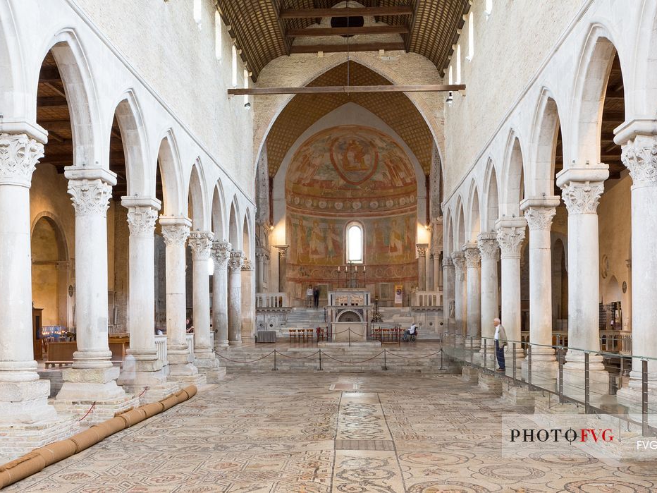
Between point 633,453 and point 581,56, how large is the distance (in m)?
6.81

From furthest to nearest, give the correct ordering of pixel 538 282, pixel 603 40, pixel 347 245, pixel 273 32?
1. pixel 347 245
2. pixel 273 32
3. pixel 538 282
4. pixel 603 40

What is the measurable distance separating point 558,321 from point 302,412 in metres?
27.3

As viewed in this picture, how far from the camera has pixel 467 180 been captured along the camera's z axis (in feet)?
87.3

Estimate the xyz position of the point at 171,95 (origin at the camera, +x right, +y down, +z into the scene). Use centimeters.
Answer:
(-403, -388, 1891)

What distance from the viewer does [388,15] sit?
1204 inches

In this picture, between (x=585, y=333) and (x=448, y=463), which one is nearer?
(x=448, y=463)

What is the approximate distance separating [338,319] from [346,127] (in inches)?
601

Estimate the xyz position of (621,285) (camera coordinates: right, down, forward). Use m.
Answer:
(11.61, 1.57, 29.02)

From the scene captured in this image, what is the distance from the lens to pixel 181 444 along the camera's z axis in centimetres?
1116

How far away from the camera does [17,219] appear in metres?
10.4

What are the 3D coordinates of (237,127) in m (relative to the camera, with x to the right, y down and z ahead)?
(-3.59, -4.72, 29.12)

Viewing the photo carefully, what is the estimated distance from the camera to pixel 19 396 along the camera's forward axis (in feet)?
33.4

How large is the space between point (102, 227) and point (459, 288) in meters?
18.2

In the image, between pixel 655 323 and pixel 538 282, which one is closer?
pixel 655 323

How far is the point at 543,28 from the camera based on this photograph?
49.6 feet

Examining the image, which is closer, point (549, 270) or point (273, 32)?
point (549, 270)

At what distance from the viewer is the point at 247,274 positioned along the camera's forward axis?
106 ft

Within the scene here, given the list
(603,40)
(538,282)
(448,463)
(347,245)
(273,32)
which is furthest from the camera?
(347,245)

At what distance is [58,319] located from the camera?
30.1 m

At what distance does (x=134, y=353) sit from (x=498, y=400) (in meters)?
8.18

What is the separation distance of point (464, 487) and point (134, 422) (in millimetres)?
6955

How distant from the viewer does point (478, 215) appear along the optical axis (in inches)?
1021
